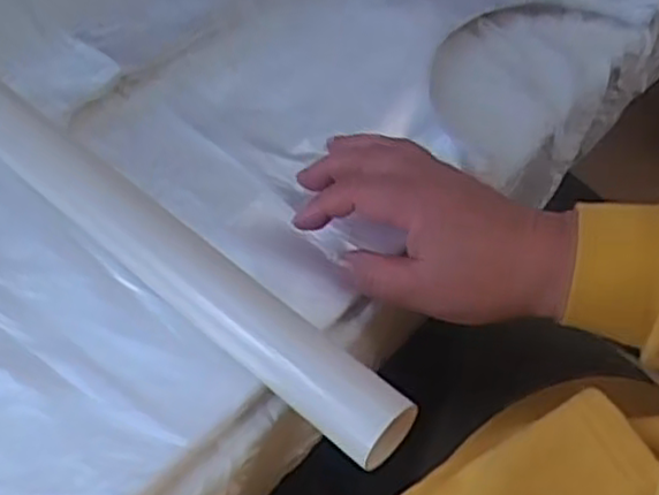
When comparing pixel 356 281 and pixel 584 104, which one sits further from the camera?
pixel 584 104

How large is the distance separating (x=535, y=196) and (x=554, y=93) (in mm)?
85

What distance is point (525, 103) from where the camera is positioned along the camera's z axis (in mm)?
606

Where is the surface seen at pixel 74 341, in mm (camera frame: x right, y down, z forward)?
(-139, 51, 447)

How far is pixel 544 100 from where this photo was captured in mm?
601

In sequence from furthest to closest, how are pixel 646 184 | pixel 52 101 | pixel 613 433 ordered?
pixel 646 184 → pixel 52 101 → pixel 613 433

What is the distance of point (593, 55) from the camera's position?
0.604 m

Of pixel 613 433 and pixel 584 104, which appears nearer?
pixel 613 433

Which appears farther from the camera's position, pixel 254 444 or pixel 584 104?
pixel 584 104

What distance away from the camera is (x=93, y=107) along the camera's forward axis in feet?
1.831

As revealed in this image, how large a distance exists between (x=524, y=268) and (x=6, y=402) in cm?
27.9

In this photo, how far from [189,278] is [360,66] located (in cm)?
23.8

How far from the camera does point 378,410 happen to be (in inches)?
15.48

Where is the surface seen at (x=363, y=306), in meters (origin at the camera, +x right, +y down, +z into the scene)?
(0.019, 0.033, 0.460)

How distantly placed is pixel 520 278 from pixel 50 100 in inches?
12.95

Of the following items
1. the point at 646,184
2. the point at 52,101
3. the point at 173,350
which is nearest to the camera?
the point at 173,350

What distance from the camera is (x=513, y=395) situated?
0.495 m

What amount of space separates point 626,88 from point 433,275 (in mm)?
281

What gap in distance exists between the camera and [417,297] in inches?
17.10

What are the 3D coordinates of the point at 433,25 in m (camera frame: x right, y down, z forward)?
(0.076, -0.162, 0.603)

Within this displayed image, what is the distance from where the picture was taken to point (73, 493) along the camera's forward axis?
15.35 inches

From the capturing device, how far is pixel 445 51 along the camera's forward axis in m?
0.577

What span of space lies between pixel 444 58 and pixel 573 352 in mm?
224
